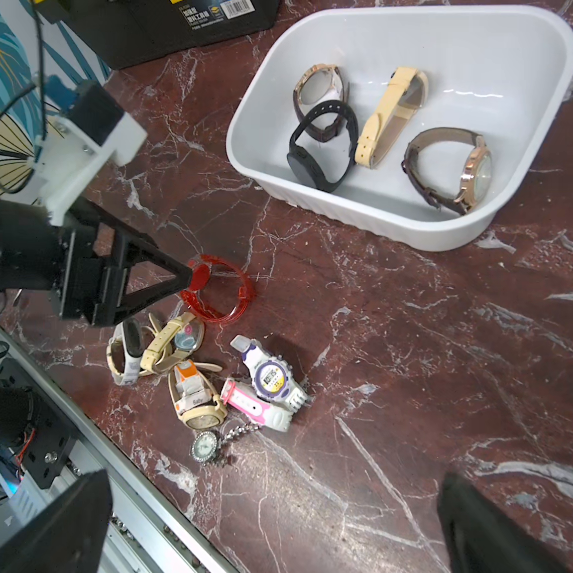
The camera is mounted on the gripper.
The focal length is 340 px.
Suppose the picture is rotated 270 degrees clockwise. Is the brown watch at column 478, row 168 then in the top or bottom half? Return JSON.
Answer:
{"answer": "top"}
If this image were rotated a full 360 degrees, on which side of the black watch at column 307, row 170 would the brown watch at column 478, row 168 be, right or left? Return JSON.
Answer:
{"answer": "right"}
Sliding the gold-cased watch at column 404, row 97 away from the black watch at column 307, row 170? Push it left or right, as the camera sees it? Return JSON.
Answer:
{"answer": "right"}
